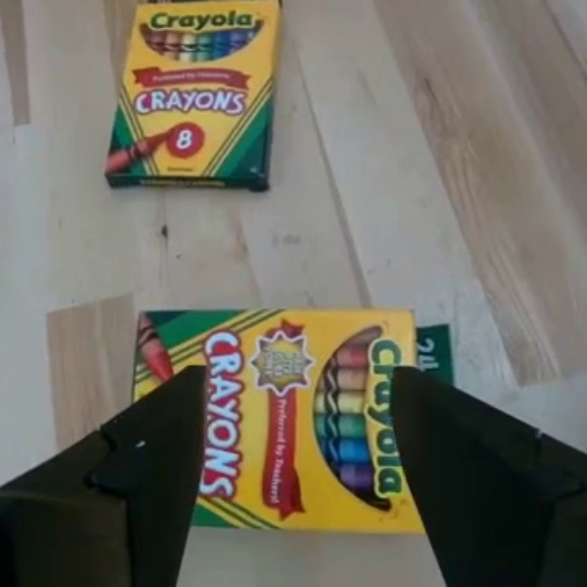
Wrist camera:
**To aim at the crayon box at (x=196, y=88), where should the TCP go, across and up or down?**
Left: 35 mm; up: 59 mm

**How far forward until the jaws are level with the crayon box at (x=196, y=88)?**
162 mm

